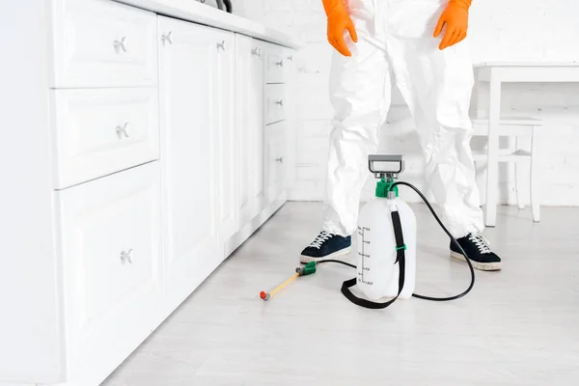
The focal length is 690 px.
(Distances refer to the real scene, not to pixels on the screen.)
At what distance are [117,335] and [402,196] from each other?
2217 millimetres

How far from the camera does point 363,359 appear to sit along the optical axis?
4.65 feet

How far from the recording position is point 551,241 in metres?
2.52

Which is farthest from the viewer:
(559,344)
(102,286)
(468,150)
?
(468,150)

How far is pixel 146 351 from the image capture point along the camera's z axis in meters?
1.46

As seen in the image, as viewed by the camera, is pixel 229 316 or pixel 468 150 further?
pixel 468 150

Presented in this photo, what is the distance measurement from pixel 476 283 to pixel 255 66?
107cm

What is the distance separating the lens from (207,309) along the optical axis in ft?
5.73

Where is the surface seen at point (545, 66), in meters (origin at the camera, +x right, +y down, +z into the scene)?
(1.02, -0.51, 2.77)

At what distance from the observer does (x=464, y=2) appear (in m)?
1.99

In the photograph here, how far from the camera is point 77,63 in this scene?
1106 millimetres

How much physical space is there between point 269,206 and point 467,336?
152 centimetres

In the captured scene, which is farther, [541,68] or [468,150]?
[541,68]

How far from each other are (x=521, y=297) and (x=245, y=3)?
2059 millimetres

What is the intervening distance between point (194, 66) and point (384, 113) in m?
0.67

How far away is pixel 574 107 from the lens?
3227 millimetres

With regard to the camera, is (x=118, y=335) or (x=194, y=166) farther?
(x=194, y=166)

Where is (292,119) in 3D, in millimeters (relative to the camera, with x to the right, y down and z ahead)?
(16, -351, 3303)

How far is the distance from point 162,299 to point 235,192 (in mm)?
677

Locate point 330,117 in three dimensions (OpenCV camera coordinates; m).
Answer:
(0.20, -0.36, 3.33)

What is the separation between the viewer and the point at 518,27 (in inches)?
126

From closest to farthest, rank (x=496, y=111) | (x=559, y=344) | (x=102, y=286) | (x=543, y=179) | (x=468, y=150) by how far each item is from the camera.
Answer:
(x=102, y=286)
(x=559, y=344)
(x=468, y=150)
(x=496, y=111)
(x=543, y=179)

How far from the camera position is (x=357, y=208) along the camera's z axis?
223cm
